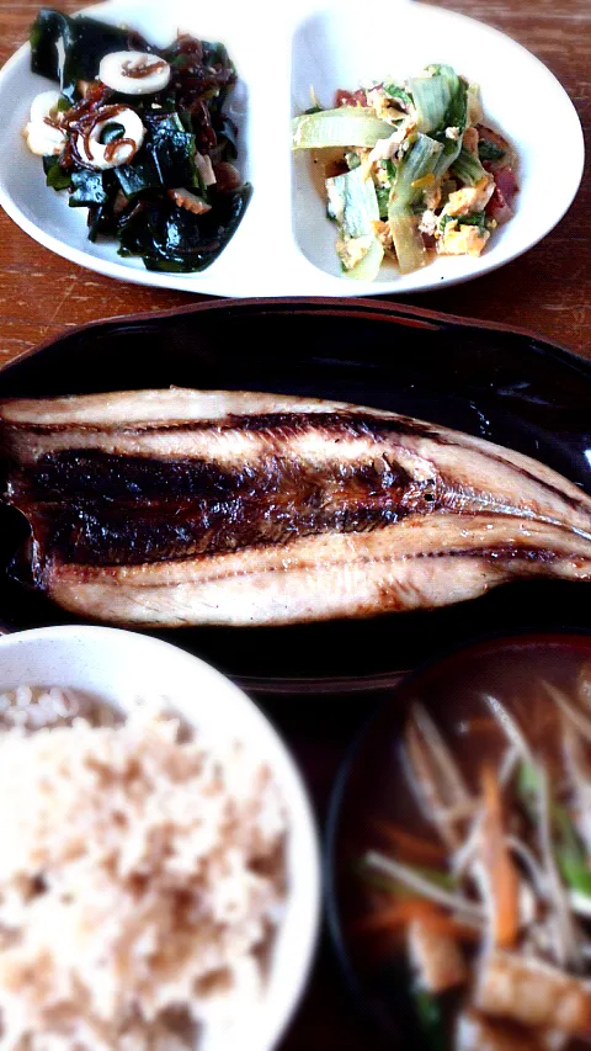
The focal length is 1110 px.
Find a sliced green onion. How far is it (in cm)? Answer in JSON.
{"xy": [339, 128], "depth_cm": 37.2}
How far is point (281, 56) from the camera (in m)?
0.39
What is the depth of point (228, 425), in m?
0.32
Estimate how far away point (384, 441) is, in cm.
31.7
